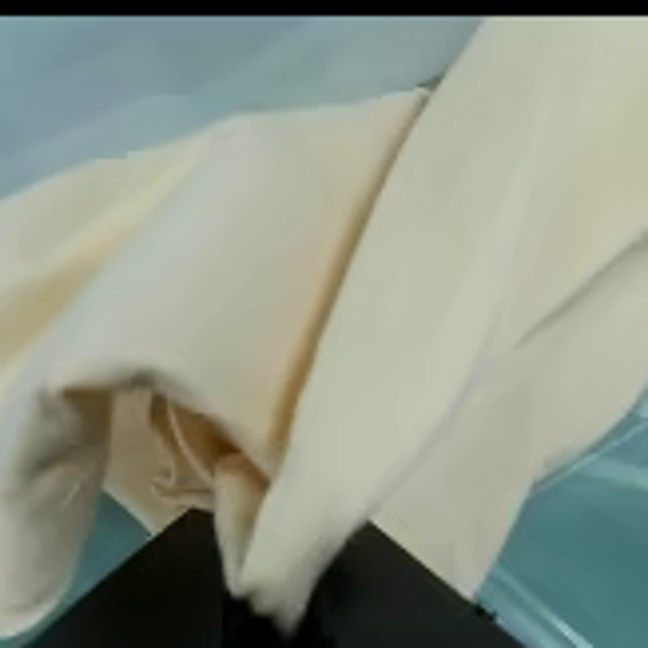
> distance camera the surface at (81, 73)
21.7 centimeters
> What distance separates the surface at (288, 101) from the surface at (81, 73)?
5.0 centimeters
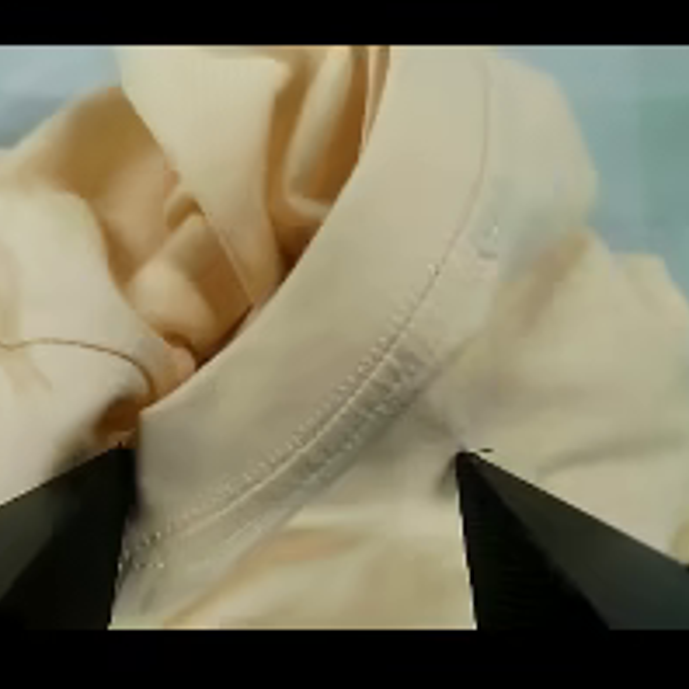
> distance camera the surface at (648, 200)
25.4 centimeters
> What distance separates the surface at (673, 127) from the surface at (621, 234)?
3.6 centimeters
